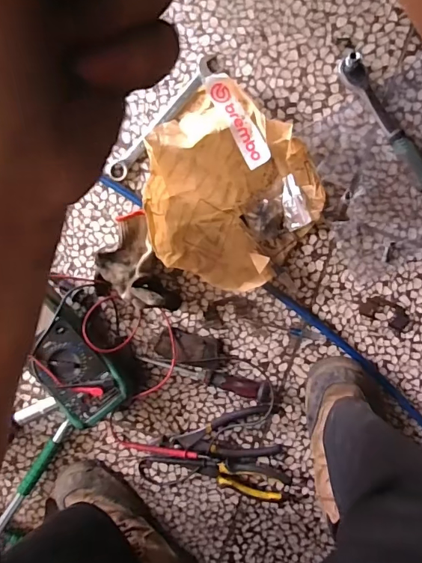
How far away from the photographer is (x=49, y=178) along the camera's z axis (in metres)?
0.14

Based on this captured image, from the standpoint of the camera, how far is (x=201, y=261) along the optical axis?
58.1cm

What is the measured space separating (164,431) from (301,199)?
0.40m

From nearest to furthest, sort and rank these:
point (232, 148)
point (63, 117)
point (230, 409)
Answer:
1. point (63, 117)
2. point (232, 148)
3. point (230, 409)

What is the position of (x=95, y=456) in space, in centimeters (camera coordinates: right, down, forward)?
(-17.7, 26.8, 65.7)

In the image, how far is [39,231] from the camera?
14.9 centimetres

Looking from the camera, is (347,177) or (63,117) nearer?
(63,117)

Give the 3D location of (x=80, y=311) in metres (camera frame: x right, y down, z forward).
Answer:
(-0.191, 0.044, 0.645)

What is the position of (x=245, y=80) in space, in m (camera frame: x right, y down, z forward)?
(0.047, -0.272, 0.602)

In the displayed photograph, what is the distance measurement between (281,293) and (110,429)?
1.093ft

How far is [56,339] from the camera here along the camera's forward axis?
1.920 ft

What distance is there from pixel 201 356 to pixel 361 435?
0.28 meters

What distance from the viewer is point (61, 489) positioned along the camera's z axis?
628mm

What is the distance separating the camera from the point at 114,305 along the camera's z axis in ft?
2.09

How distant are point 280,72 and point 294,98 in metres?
0.04

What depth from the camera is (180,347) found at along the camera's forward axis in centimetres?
62.1

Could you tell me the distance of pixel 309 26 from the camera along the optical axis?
590 millimetres

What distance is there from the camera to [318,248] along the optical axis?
2.002 feet

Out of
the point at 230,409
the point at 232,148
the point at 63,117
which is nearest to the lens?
the point at 63,117

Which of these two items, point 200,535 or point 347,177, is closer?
point 347,177

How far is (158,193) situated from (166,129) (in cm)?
9.1

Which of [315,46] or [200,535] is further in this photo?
[200,535]

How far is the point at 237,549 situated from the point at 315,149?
2.026ft
